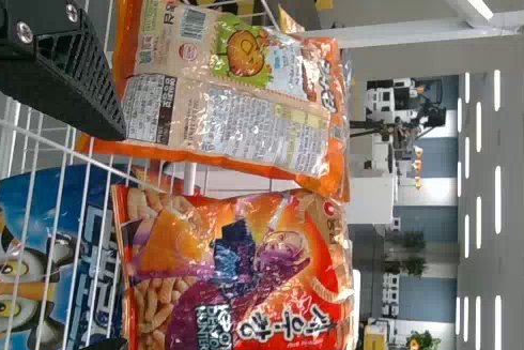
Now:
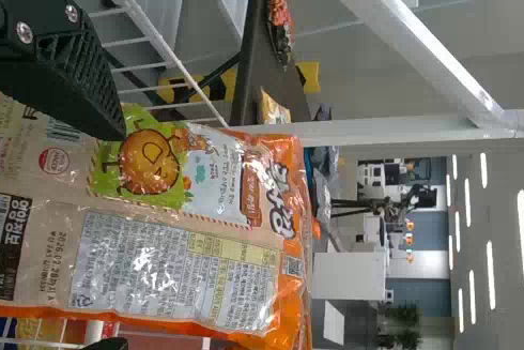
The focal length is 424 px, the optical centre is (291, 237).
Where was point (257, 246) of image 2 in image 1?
[314, 115]
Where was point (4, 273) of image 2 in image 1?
[163, 126]
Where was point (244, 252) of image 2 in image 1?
[306, 118]
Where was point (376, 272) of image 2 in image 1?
[386, 195]
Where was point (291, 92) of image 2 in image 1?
[304, 9]
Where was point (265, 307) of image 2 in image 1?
[320, 158]
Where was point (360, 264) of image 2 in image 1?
[369, 189]
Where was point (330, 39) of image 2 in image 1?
out of view
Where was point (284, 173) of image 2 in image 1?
[328, 67]
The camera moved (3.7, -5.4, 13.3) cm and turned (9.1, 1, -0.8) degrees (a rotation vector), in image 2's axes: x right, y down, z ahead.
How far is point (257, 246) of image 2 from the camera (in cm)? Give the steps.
Match in image 1: (314, 115)
Lens distortion: small
Without the rotation = (314, 115) rotated by (-9.1, -1, 0.8) degrees = (307, 186)
Parallax in y = 186 - 246 = -60 px
Pixels from centre = 186 - 237 = -51 px
Depth = (focal length * move down - pixels from centre * move ahead) / parallax = (424 * (-5.4) - (-51) * 13.3) / (-60) = (-2289.6 - (-678.3)) / (-60) = -1611.3 / (-60) = 26.9 cm
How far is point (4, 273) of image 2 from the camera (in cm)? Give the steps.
Match in image 1: (163, 126)
Lens distortion: small
Without the rotation = (163, 126) rotated by (-9.1, -1, 0.8) degrees = (160, 193)
Parallax in x = 160 - 4 = 156 px
Pixels from centre = 160 - 291 = -131 px
Depth = (focal length * move right - pixels from centre * move ahead) / parallax = (424 * 3.7 - (-131) * 13.3) / 156 = (1568.8 - (-1742.3)) / 156 = 3311.1 / 156 = 21.2 cm
